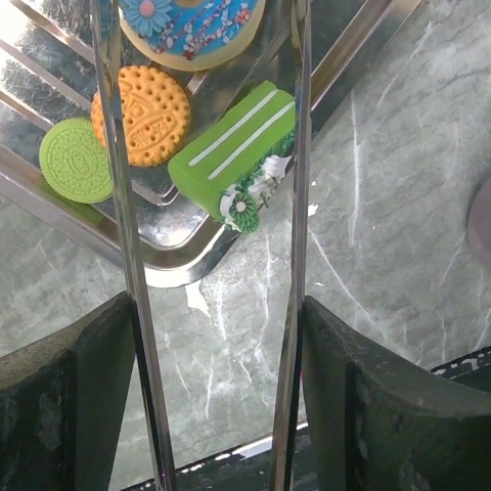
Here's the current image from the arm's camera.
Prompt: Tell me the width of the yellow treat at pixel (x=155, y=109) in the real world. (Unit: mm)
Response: I'd estimate 33 mm.

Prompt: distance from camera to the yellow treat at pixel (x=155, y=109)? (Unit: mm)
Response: Roughly 217 mm from the viewpoint.

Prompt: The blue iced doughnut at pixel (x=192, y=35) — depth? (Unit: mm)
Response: About 188 mm.

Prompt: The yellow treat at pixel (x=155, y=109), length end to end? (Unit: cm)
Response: around 4.6 cm

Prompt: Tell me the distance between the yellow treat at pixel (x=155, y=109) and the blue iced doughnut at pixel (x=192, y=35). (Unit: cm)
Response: Estimated: 4.2 cm.

